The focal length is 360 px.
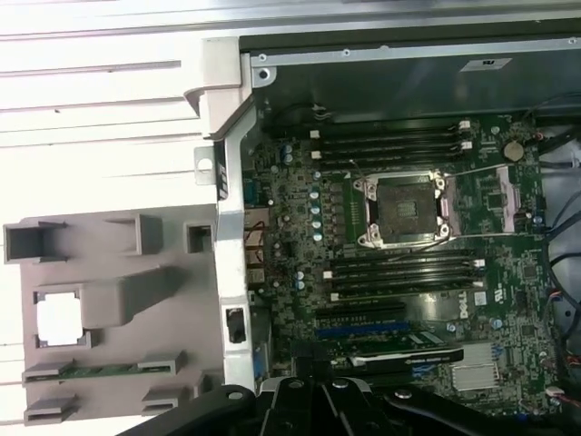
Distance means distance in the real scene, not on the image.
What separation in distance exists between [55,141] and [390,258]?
36.9cm

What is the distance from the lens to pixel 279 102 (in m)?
0.293

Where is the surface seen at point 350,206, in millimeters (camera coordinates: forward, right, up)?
(360, 61, 16)

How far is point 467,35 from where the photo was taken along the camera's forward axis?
21.4 centimetres

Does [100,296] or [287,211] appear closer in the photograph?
[100,296]

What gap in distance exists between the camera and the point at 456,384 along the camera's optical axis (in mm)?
351

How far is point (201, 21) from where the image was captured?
0.383 metres

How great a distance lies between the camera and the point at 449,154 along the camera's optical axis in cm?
36.1

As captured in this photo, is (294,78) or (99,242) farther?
(99,242)

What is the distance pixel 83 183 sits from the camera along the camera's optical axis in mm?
374

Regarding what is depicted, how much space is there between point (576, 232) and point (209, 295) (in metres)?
0.392

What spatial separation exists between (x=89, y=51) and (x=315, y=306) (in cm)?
35.9

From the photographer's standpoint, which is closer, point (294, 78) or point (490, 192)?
point (294, 78)

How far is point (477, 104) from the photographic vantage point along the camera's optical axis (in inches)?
13.35

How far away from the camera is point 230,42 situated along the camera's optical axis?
0.689ft

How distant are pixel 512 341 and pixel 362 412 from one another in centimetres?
34.1

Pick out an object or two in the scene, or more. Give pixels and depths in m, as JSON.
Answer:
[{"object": "cpu", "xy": [60, 321], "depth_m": 0.347}]

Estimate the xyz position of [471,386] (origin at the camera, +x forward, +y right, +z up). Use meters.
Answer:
(0.351, 0.179, -0.162)
